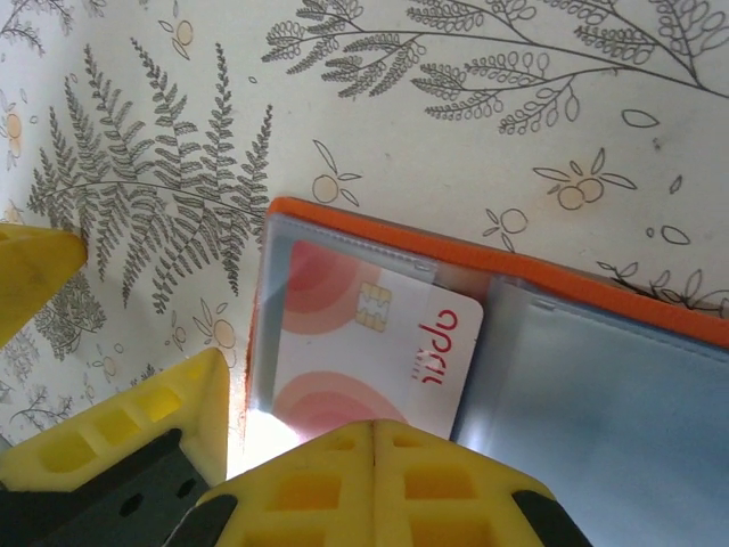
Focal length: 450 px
### Find the depth of the flat orange card holder at pixel (343, 222). (in centimeters)
11.9 cm

### Can you tell if the surface at (147, 401) is more than 20 cm away from the camera?
No

### How far back from the lens is the glossy red-and-white credit card at pixel (376, 343)? (in centimeters)
11.9 cm

### Give the depth of the surface at (206, 105) relative to the camera. (in centimeters)
14.3 cm

### The surface at (492, 488) vs the surface at (459, 168): is the first one nearer the camera?
Yes

### Tell me the depth offset from the surface at (445, 315) to the surface at (80, 369). (in centimeters)
10.7 cm

